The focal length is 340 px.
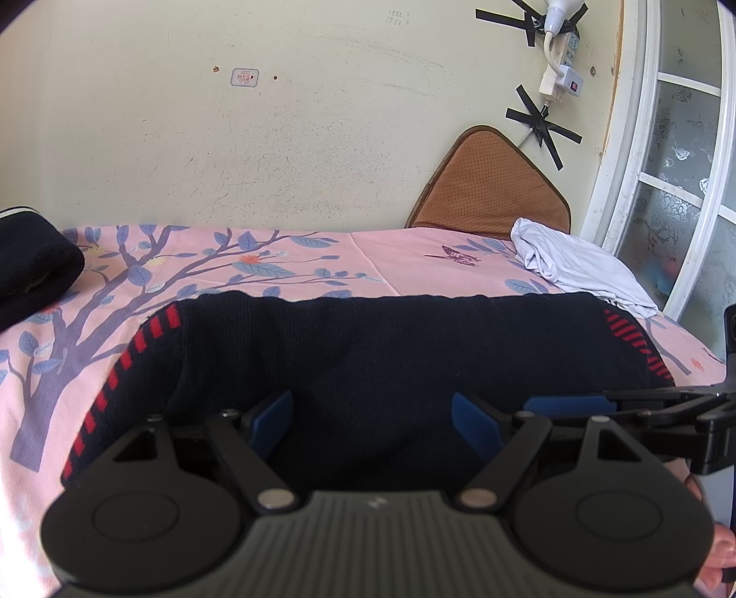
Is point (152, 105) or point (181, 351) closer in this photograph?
point (181, 351)

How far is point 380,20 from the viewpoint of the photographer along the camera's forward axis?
1.050 ft

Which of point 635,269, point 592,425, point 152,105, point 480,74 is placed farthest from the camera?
point 635,269

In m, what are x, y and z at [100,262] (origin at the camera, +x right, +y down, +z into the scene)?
(-0.297, -0.051, 0.270)

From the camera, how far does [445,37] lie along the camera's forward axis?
357mm

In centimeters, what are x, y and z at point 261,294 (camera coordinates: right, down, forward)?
(-9.9, -1.4, 27.2)

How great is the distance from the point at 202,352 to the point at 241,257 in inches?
9.74

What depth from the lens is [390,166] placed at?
43.8 cm

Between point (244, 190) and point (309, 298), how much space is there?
8.08 inches

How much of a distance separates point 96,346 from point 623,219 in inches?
34.19

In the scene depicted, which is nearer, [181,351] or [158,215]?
[181,351]

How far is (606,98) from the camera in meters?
0.50

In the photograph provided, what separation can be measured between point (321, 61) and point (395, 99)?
0.11 metres

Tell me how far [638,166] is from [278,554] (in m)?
0.83

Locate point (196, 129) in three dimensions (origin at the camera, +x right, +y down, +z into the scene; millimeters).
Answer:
(-216, -214, 319)

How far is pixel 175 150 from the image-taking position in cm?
32.2

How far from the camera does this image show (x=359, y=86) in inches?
14.33

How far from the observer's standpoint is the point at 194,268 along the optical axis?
297mm

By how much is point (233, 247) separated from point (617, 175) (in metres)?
0.74

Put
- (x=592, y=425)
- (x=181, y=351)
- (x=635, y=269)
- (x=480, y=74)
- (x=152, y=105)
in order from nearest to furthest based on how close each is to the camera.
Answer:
(x=592, y=425) < (x=181, y=351) < (x=152, y=105) < (x=480, y=74) < (x=635, y=269)

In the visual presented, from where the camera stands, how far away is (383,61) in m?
0.35

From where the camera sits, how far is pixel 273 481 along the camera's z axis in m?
0.06

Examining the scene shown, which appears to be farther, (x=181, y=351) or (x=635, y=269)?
(x=635, y=269)
